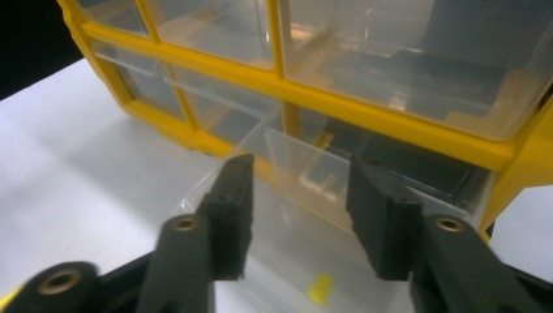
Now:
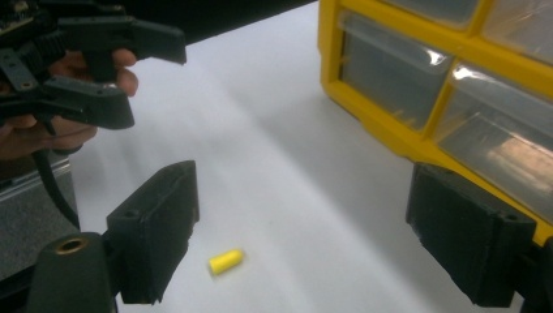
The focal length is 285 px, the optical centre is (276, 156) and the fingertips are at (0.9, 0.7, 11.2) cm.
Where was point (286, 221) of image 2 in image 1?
[83, 240]
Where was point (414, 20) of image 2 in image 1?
[127, 38]
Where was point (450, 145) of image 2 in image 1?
[218, 129]
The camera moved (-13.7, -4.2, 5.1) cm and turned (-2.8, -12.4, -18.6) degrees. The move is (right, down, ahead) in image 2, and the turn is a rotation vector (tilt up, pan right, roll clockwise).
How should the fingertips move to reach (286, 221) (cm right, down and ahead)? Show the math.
Match in image 1: (83, 240)
Lens distortion: small
With the camera's turn undone = (83, 240) rotated by (2.8, 12.4, 18.6) degrees = (151, 168)
Parallax in x = 151 − 286 = -135 px
Pixels from centre = 151 − 276 = -125 px
Depth = (focal length × move right − pixels from centre × move ahead) ÷ parallax = (285 × (-13.7) − (-125) × 5.1) ÷ (-135) = (-3904.5 − (-637.5)) ÷ (-135) = -3267 ÷ (-135) = 24.2 cm
Right of the camera = (x − centre x) × depth ÷ focal length = (286 − 276) × 24.2 ÷ 285 = 0.8 cm
Down from the camera = (y − centre y) × depth ÷ focal length = (221 − 156) × 24.2 ÷ 285 = 5.5 cm
From the fingertips = (right, down, depth) − fingertips = (0.8, 5.5, 24.2) − (0.9, 0.7, 11.2) = (-0.1, 4.8, 13.0) cm
If I closed now, would that point be between the fingertips? no
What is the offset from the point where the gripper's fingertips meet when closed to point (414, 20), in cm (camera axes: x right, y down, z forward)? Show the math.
Match in image 1: (127, 38)
Lens distortion: small
With the camera's turn undone = (127, 38) rotated by (2.8, 12.4, 18.6) degrees = (239, 0)
Parallax in x = 239 − 414 = -175 px
Pixels from centre = 239 − 276 = -37 px
Depth = (focal length × move right − pixels from centre × move ahead) ÷ parallax = (285 × (-13.7) − (-37) × 5.1) ÷ (-175) = (-3904.5 − (-188.7)) ÷ (-175) = -3715.8 ÷ (-175) = 21.2 cm
Right of the camera ≈ 10.4 cm
Down from the camera ≈ -10.3 cm
From the fingertips = (right, down, depth) − fingertips = (10.4, -10.3, 21.2) − (0.9, 0.7, 11.2) = (9.5, -11.0, 10.0) cm
If I closed now, would that point be between the fingertips? no
